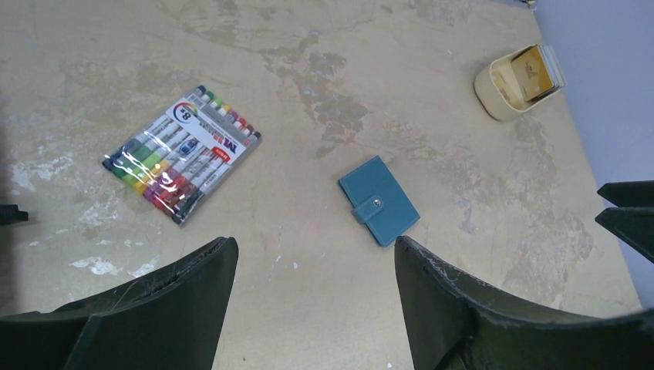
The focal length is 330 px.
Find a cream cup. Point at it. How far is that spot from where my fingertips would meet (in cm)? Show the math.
Where the fingertips would meet: at (314, 244), depth ≈ 14.8 cm
Cream cup: at (494, 89), depth ≈ 54.8 cm
Ahead = object depth − fingertip depth = 54.8 − 14.8 = 40.0 cm
Right of the fingertips ≈ 27.9 cm
Down from the fingertips ≈ -19.0 cm
Total distance = √(ahead² + right² + down²) = √(40.0² + 27.9² + (-19.0)²) = 52.3 cm
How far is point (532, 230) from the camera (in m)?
0.543
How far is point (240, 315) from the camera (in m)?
0.349
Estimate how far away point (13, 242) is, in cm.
29.7
